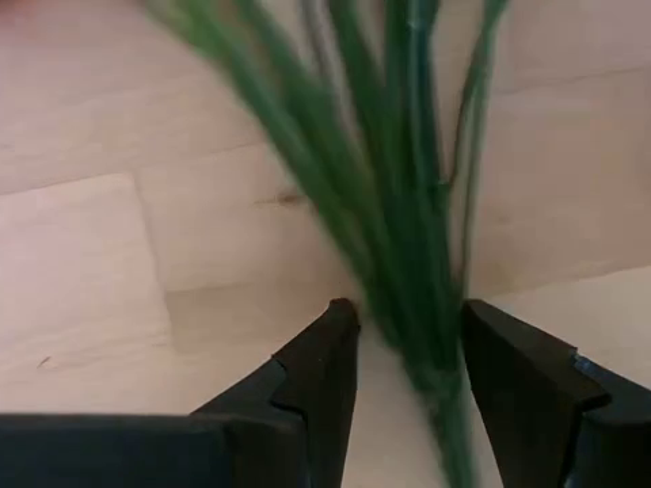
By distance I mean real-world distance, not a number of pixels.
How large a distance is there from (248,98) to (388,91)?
0.110 ft

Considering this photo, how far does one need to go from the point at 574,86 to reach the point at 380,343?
7.9 centimetres

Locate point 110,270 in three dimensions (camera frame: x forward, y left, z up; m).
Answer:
(0.116, 0.054, -0.007)

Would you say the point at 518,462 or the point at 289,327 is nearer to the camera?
the point at 518,462

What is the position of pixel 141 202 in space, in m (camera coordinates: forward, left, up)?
(0.114, 0.045, 0.010)

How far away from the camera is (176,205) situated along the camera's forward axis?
11.3 cm

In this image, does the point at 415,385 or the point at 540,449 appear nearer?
the point at 540,449

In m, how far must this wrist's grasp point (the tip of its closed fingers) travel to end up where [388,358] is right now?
0.01

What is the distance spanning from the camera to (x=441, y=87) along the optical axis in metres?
0.10

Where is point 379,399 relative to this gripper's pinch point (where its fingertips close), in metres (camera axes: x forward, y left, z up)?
(0.006, 0.006, -0.020)

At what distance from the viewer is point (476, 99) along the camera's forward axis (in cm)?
10.3

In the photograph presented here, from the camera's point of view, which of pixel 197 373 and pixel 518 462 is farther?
pixel 197 373

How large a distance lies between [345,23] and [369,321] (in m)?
0.07

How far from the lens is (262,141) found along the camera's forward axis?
0.11 m

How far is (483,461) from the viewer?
0.369 feet

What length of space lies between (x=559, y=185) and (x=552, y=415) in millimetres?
63

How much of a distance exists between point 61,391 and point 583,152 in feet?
0.48

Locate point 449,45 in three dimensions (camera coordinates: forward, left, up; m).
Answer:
(0.102, -0.029, 0.047)

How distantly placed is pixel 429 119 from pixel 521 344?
0.06 m

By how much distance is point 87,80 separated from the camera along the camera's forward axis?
0.11 m

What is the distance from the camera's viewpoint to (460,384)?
110 mm

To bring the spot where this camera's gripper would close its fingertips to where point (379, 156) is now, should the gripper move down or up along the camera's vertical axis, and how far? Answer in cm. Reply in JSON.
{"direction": "up", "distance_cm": 4.1}

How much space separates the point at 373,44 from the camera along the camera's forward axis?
10.3 cm

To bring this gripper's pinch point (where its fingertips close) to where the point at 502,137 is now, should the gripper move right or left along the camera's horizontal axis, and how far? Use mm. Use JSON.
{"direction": "right", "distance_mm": 23}

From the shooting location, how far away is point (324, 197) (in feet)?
0.35
